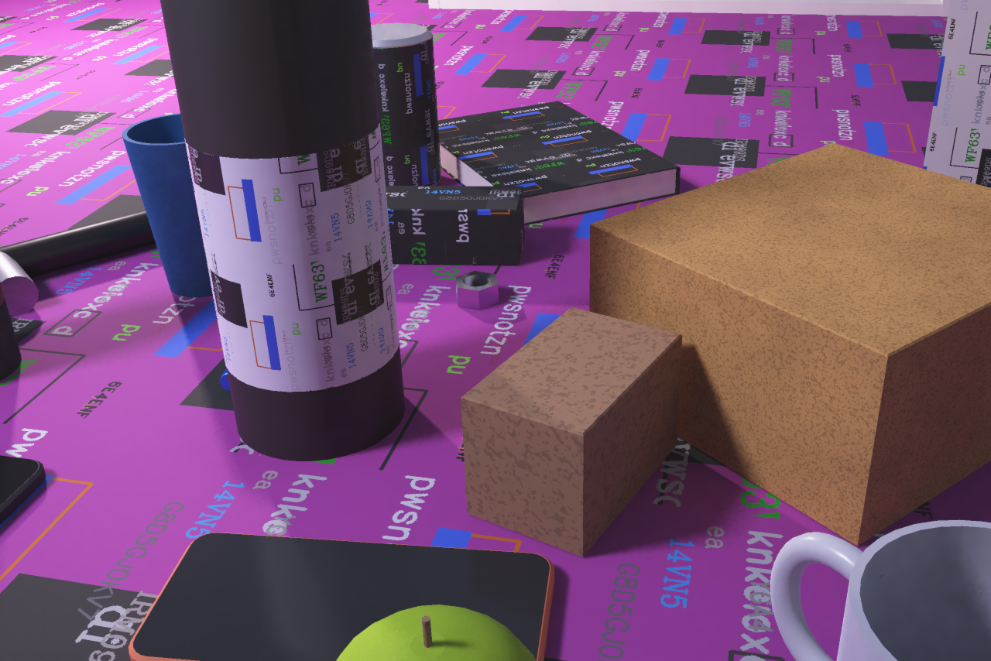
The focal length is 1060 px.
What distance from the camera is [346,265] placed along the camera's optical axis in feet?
1.57

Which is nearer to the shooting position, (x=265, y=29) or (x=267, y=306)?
(x=265, y=29)

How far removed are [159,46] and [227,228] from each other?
0.97 meters

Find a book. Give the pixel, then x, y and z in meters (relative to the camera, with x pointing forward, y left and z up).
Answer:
(553,160), at (0.828, -0.046, 0.133)

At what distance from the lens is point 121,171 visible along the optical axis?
911 millimetres

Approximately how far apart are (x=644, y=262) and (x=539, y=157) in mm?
349

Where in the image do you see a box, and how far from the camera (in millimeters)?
(571, 427), 423 millimeters

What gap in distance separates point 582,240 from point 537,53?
545 millimetres

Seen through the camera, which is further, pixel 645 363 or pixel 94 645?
pixel 645 363

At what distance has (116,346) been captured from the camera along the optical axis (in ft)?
2.07

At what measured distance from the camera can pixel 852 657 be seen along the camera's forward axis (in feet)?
0.97

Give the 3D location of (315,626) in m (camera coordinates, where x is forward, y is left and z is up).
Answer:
(0.407, 0.069, -0.114)

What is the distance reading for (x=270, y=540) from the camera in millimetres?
453

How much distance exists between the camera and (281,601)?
16.54 inches

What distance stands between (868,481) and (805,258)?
108 mm

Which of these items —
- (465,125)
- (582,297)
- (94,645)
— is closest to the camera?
(94,645)

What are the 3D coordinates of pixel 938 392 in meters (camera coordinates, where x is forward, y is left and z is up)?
(0.440, -0.185, -0.026)

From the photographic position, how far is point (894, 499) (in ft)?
1.49

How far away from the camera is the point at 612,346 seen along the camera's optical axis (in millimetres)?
481
